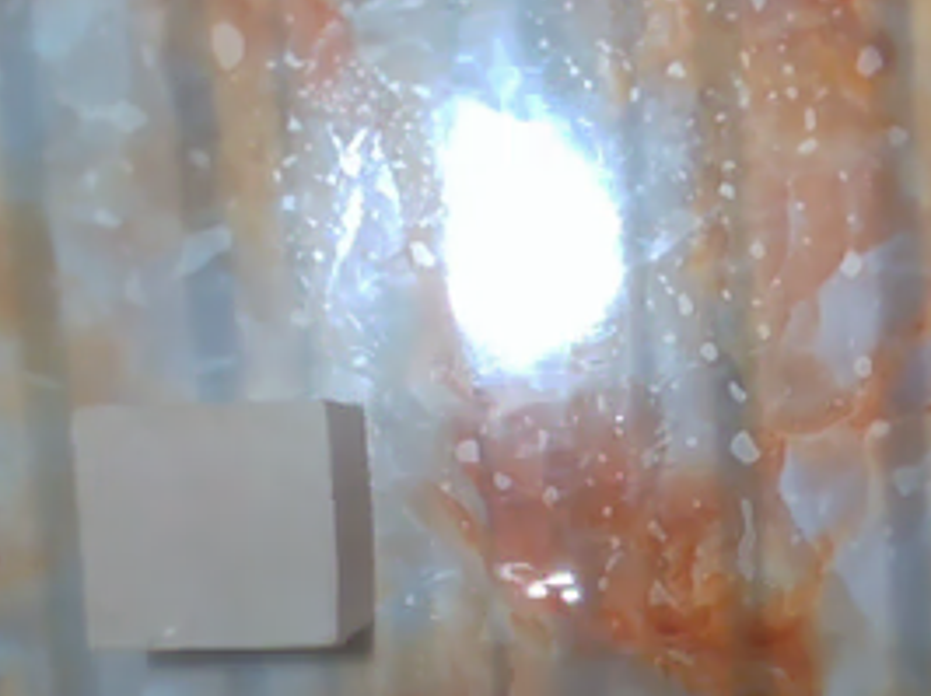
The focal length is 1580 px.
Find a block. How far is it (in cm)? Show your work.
Position in the image: (218, 484)
Edge pixels: (224, 407), (224, 648)
Apparent size = 648 - 407 = 241 px
Real size: about 5.5 cm
Depth = focal length * real size / apparent size = 1580 * 5.5 / 241 = 36.1 cm
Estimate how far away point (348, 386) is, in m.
0.420
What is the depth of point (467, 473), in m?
0.422
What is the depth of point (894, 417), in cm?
42.2
